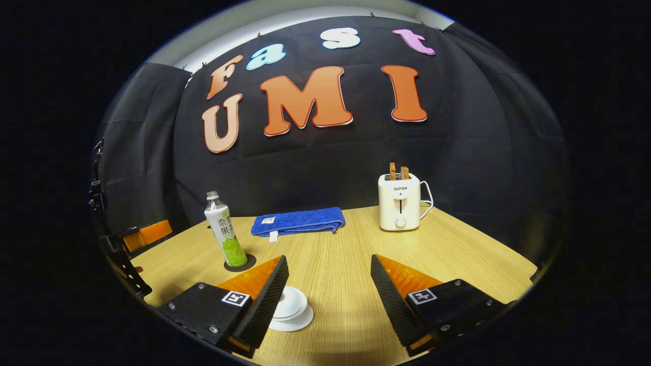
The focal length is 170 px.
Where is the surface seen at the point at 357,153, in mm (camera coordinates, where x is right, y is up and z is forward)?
(135, 166, 688)

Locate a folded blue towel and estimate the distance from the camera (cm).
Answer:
(299,221), 63.7 cm

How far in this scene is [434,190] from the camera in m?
0.680

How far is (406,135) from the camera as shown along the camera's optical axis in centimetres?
63.4

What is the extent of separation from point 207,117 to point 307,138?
2.151ft

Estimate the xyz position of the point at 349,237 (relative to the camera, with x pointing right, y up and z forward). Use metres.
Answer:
(0.075, -0.184, 0.506)

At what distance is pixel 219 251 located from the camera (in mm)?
436

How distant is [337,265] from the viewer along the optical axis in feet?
1.161

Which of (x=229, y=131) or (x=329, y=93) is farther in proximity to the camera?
(x=229, y=131)

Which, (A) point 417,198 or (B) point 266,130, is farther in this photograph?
(B) point 266,130

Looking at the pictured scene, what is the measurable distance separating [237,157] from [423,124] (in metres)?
0.922

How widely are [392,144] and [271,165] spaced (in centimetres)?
56.7

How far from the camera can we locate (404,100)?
1.901 ft

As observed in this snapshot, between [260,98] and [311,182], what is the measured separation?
549mm

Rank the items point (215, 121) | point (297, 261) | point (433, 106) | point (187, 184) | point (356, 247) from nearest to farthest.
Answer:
point (297, 261)
point (356, 247)
point (433, 106)
point (215, 121)
point (187, 184)

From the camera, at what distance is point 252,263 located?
375 millimetres

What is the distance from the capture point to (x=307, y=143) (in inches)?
27.35

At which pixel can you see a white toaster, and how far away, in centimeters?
[400, 201], 45.1 centimeters

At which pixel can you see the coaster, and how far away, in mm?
(251, 260), 389 mm

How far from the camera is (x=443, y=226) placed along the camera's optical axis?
418 mm

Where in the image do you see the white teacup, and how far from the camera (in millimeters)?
(291, 308), 154 millimeters

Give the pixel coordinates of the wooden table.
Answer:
(457, 254)
